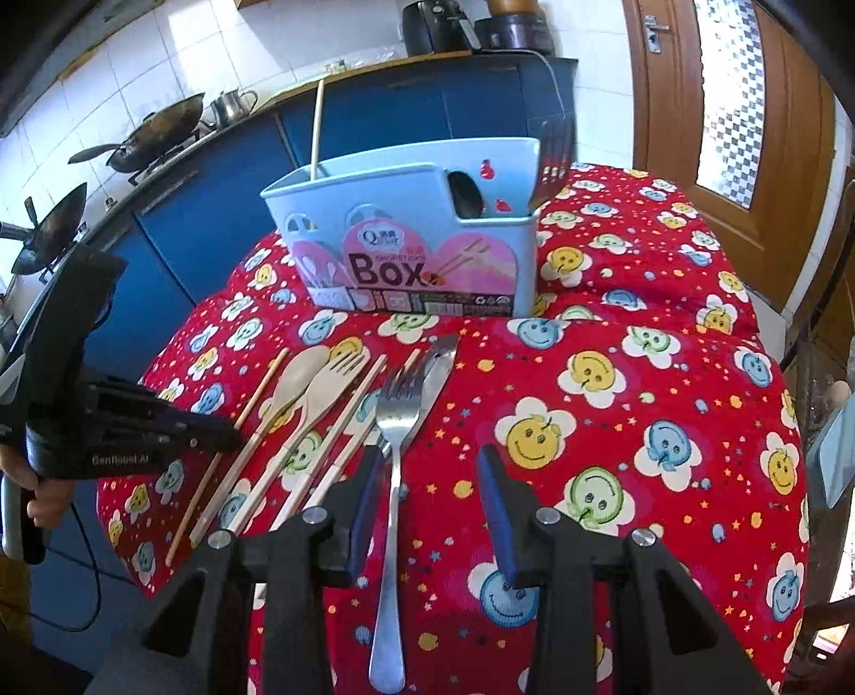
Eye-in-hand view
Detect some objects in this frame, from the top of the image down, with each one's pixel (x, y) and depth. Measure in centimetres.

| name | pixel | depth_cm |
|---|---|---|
| light blue plastic box | [407, 183] | 15.6 |
| black spoon | [468, 202] | 20.2 |
| wooden spoon | [301, 370] | 21.5 |
| silver metal fork | [398, 406] | 17.8 |
| wooden chopstick | [332, 475] | 16.2 |
| wooden chopstick | [289, 507] | 15.3 |

